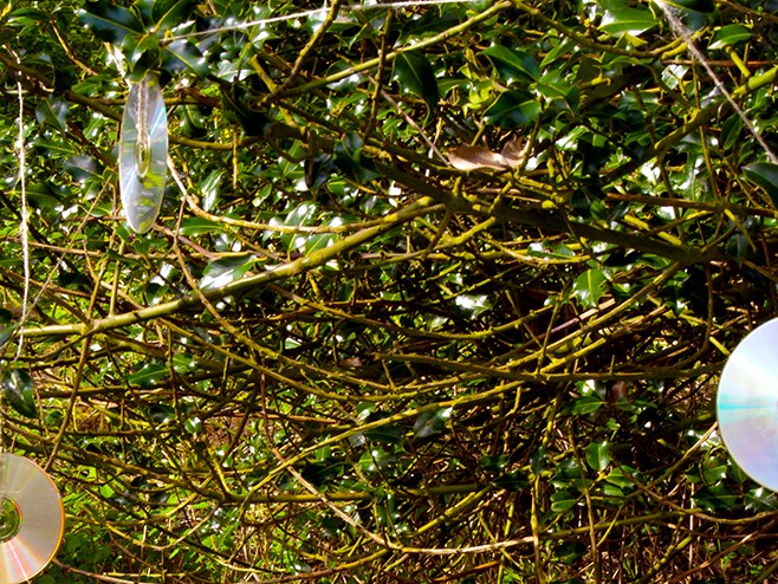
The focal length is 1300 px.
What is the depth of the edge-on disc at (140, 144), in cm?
134.9
